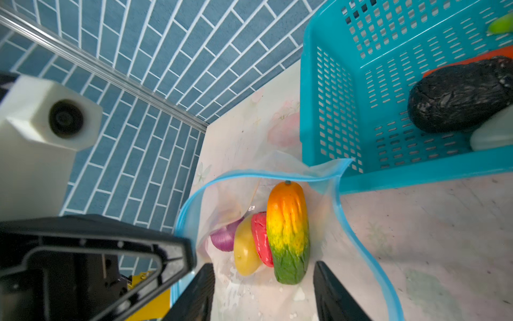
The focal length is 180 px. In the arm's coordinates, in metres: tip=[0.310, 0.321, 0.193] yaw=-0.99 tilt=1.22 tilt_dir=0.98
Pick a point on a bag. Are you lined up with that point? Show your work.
Bag: at (248, 298)
Going straight down, the gripper lands at: (377, 282)
Error right in the image ≈ -0.214 m
Error up in the image ≈ -0.015 m
Image right, in the arm's axes = (cos(yaw), sin(yaw)) = (cos(-0.99), sin(-0.99)) = (0.549, -0.836)
Image up, in the arm's axes = (-sin(yaw), cos(yaw)) = (0.836, 0.549)
Move = error right × image right + error up × image up = -0.214 × (0.549, -0.836) + (-0.015) × (0.836, 0.549) = (-0.130, 0.171) m
Goal = tip + move = (0.310, 0.321) + (-0.130, 0.171) = (0.180, 0.492) m
Distance to move = √((-0.130)² + 0.171²) = 0.215 m
Lined up (within 0.02 m)? 0.215 ≥ 0.02, so no
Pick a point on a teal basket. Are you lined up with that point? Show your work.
Teal basket: at (373, 45)
Going straight down, the gripper lands at: (377, 282)
Error right in the image ≈ 0.099 m, ignoring height (the point only appears left of the landing spot because of the viewpoint)
Error up in the image ≈ 0.286 m
Image right, in the arm's axes = (cos(yaw), sin(yaw)) = (cos(-0.99), sin(-0.99)) = (0.549, -0.836)
Image up, in the arm's axes = (-sin(yaw), cos(yaw)) = (0.836, 0.549)
Move = error right × image right + error up × image up = 0.099 × (0.549, -0.836) + 0.286 × (0.836, 0.549) = (0.293, 0.074) m
Goal = tip + move = (0.310, 0.321) + (0.293, 0.074) = (0.603, 0.395) m
Distance to move = √(0.293² + 0.074²) = 0.302 m
Lined up (within 0.02 m)? 0.302 ≥ 0.02, so no
